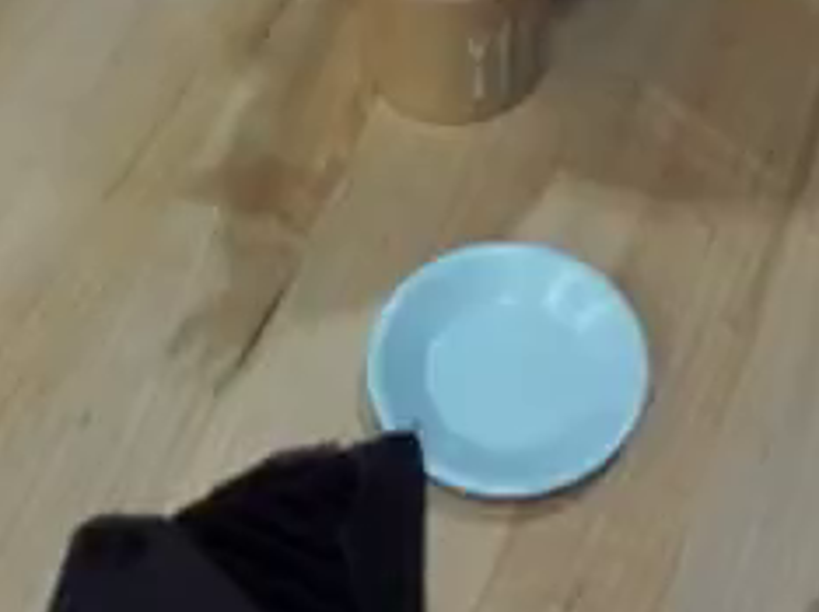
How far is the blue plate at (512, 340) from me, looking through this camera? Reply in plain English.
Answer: Roughly 14.5 inches from the viewpoint.
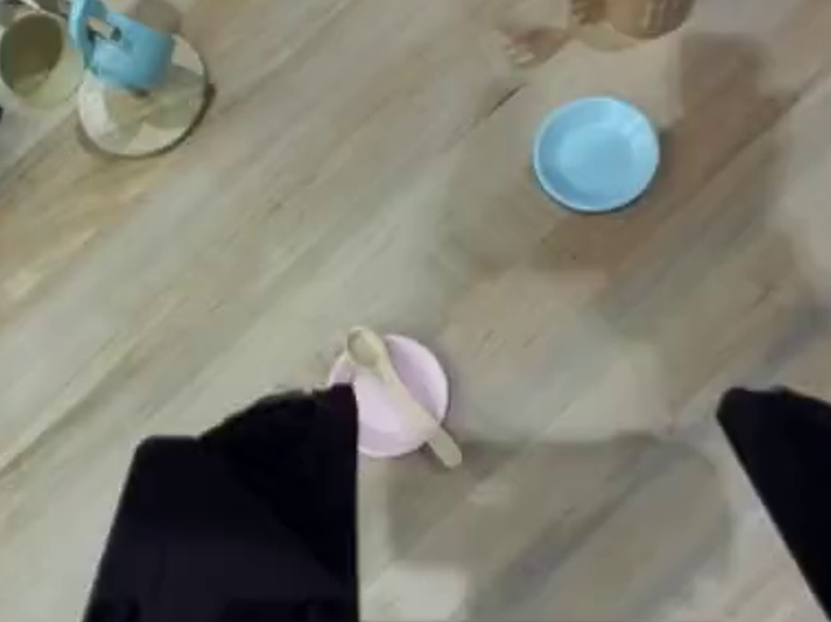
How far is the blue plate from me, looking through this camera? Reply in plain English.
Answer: Roughly 20.8 inches from the viewpoint.
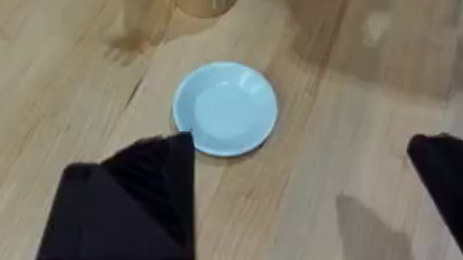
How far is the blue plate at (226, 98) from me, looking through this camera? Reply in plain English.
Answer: Roughly 14.5 inches from the viewpoint.
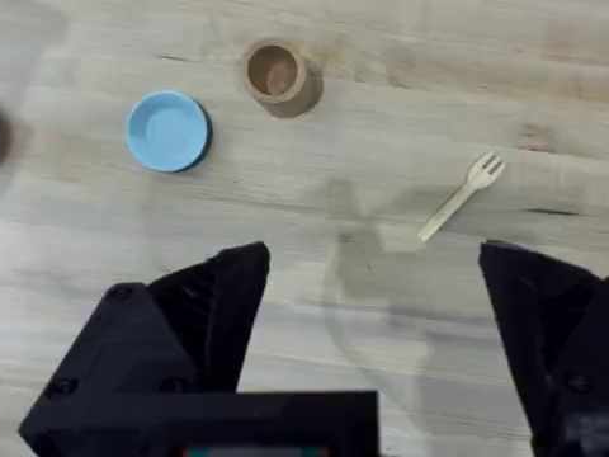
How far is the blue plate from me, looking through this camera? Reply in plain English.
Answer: Roughly 18.0 inches from the viewpoint.
